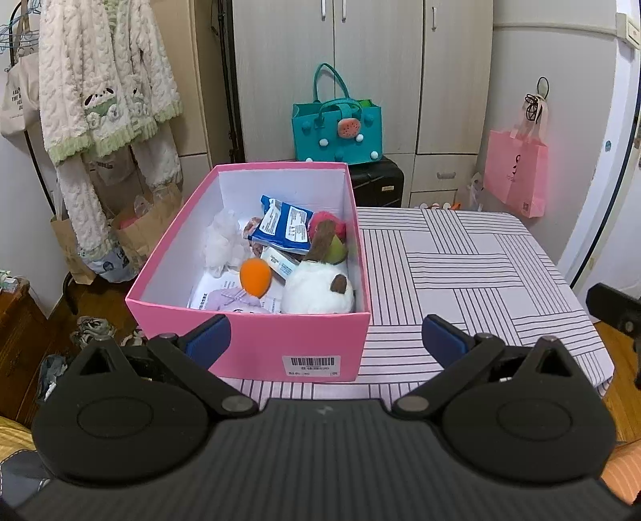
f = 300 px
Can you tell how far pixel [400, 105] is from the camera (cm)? 103 centimetres, roughly.
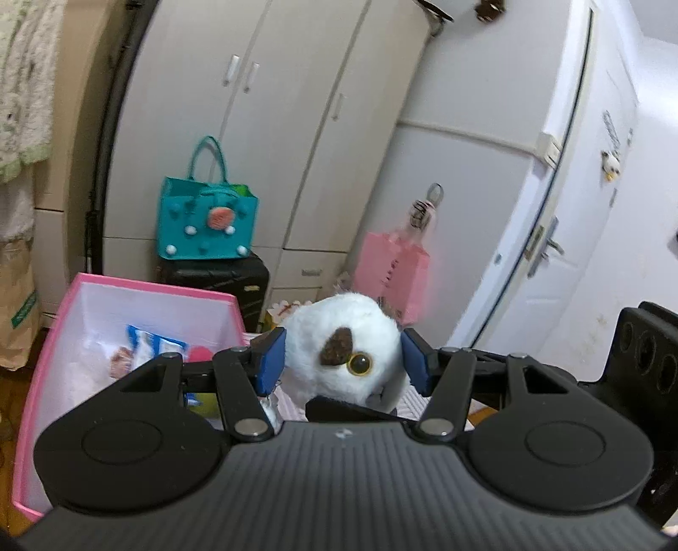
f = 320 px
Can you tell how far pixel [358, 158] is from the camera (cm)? 121 centimetres, roughly.
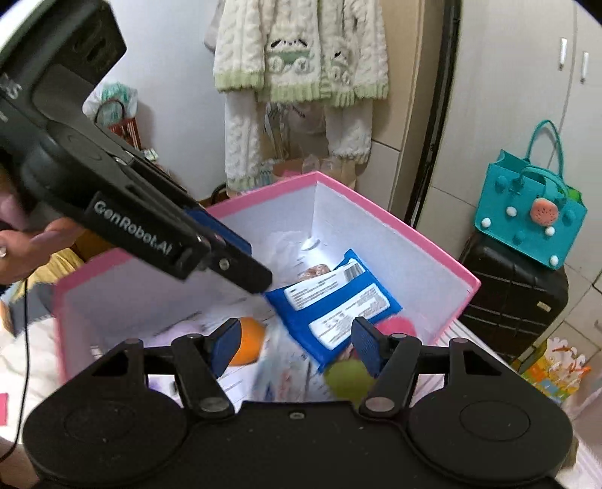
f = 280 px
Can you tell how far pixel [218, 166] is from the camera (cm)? 136 centimetres, roughly.
